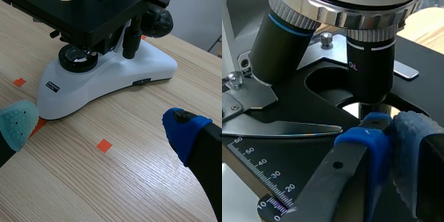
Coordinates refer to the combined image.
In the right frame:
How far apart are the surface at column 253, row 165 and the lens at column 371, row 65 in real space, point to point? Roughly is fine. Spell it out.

seven centimetres

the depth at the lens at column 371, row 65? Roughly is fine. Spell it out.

fifteen centimetres

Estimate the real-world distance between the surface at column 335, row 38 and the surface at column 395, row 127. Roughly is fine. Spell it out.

twelve centimetres

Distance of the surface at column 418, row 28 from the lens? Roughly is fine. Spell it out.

sixty-six centimetres

